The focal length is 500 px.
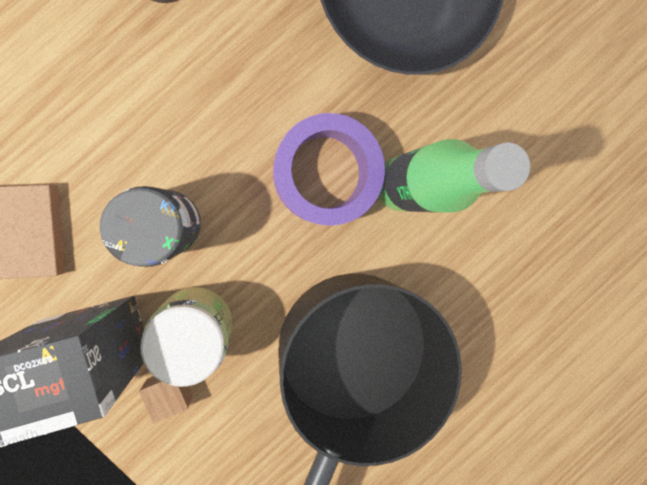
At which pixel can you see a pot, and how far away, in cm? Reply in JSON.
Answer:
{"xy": [365, 372], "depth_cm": 54.6}

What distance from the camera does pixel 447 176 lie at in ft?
1.204

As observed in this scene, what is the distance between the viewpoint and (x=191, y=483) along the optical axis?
534 millimetres

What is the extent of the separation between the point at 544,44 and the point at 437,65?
0.143m

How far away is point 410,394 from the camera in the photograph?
544 mm

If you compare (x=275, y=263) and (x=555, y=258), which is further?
(x=555, y=258)

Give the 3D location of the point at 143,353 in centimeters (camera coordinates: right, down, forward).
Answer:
(-15.3, 9.5, 42.2)

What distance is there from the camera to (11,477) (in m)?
0.862

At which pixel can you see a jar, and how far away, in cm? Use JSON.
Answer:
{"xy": [187, 337], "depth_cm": 42.6}

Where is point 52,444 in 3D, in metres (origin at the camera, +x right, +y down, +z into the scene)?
(-0.550, 0.409, 1.006)

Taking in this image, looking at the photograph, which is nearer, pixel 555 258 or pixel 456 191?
pixel 456 191

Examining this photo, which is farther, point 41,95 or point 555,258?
point 555,258

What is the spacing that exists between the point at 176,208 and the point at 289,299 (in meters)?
0.181

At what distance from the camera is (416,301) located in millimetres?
495

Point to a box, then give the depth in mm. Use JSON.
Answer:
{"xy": [68, 369], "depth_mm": 353}

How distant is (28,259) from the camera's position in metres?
0.475

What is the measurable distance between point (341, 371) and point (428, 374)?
0.093 metres

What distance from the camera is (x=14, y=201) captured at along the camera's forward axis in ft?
1.540

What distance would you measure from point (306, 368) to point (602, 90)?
45.7 centimetres

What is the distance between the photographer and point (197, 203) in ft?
1.686
